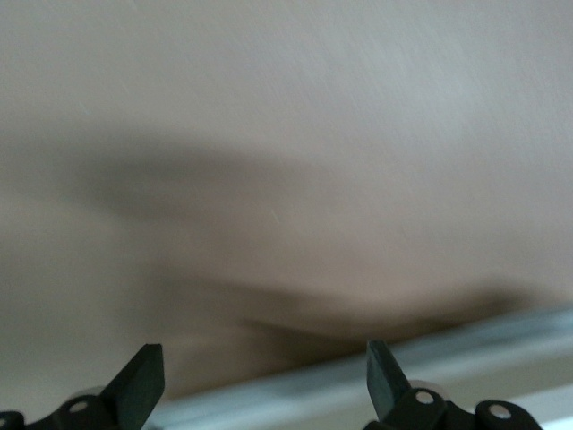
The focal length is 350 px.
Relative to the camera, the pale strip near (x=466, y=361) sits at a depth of 186 mm.
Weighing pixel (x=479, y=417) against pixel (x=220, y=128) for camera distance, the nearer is pixel (x=479, y=417).
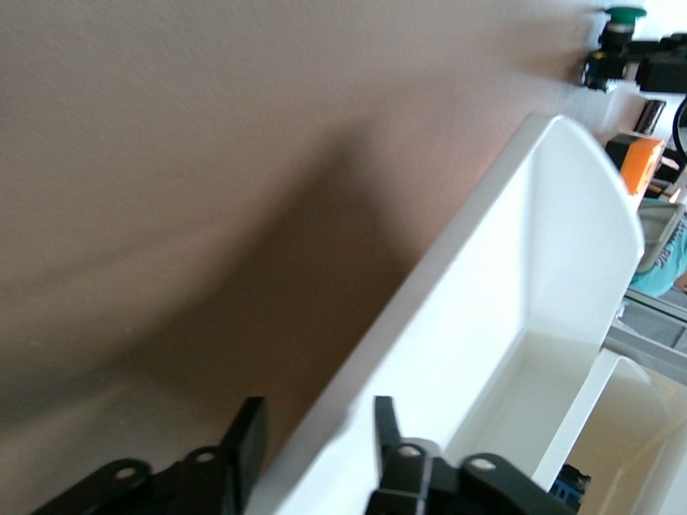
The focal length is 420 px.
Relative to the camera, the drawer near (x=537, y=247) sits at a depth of 271 mm.
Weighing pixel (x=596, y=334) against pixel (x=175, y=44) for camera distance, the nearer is pixel (x=175, y=44).
